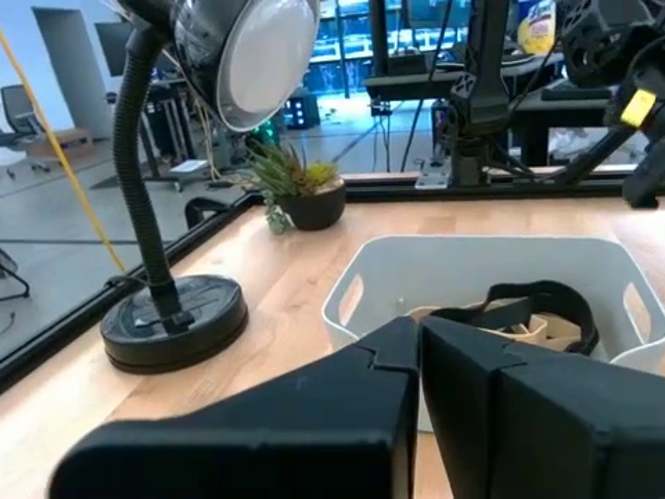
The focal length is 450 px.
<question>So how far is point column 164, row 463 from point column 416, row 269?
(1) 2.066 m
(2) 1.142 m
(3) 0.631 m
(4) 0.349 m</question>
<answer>4</answer>
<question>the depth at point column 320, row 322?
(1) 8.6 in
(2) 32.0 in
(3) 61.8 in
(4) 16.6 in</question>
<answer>4</answer>
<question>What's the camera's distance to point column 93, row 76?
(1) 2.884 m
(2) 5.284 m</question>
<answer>2</answer>
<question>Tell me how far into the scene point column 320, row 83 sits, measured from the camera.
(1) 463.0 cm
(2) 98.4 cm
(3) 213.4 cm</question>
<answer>1</answer>
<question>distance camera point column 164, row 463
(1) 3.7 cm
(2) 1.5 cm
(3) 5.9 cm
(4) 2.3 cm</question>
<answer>1</answer>
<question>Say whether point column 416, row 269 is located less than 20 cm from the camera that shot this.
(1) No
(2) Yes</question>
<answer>1</answer>
